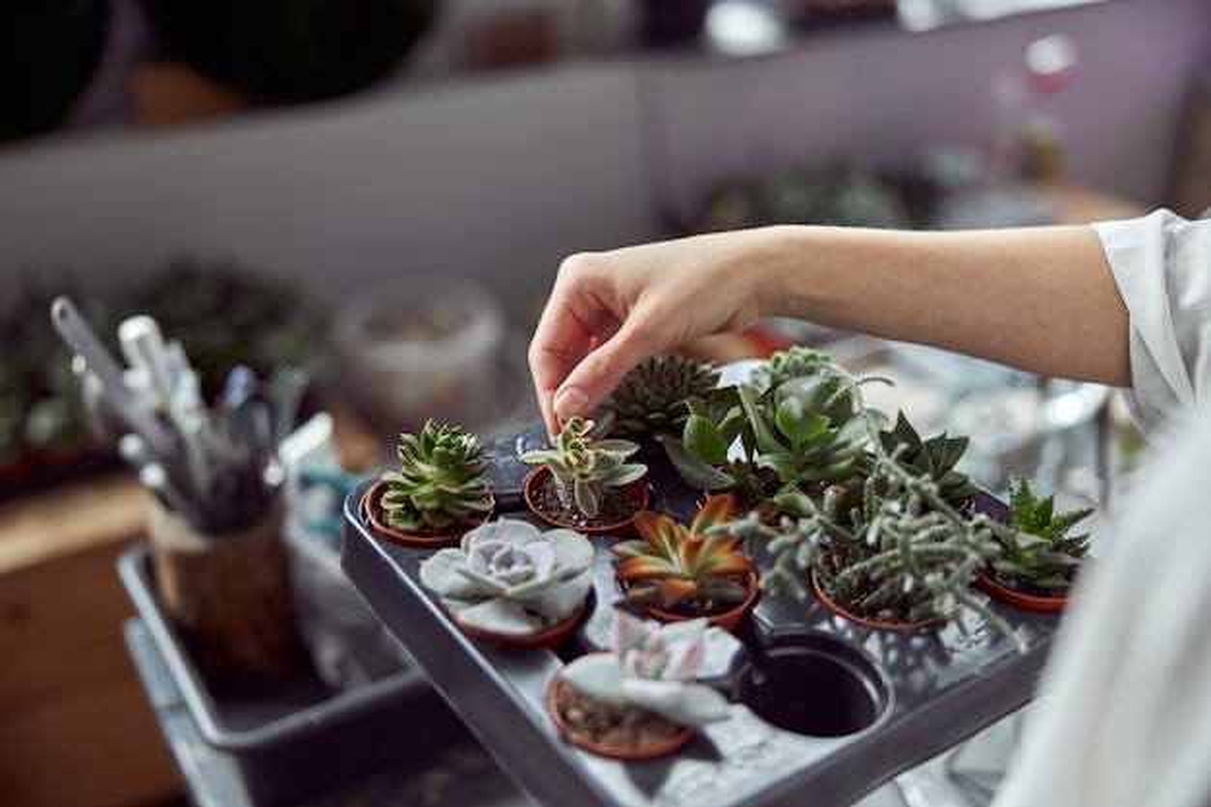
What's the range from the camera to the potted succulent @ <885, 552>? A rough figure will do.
~28 inches.
